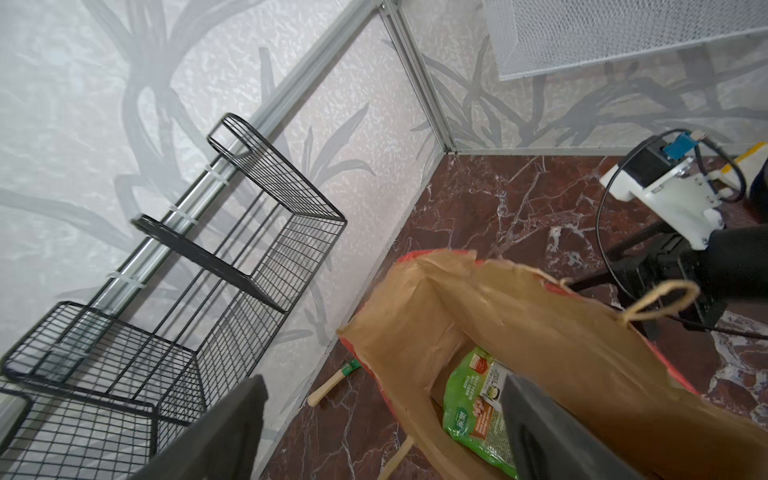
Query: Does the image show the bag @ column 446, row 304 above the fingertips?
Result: Yes.
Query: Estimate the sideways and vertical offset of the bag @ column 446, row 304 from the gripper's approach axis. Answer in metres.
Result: The gripper should go 0.086 m to the right and 0.149 m down.
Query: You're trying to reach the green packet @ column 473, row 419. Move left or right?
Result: Hmm, right.
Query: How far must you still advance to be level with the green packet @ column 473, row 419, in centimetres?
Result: 16.4 cm more.
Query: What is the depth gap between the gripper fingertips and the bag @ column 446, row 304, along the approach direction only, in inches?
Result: 8.8 in or so.
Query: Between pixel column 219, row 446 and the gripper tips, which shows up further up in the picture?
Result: The gripper tips are further up in the picture.
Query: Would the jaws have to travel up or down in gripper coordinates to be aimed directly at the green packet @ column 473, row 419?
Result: Shift down.
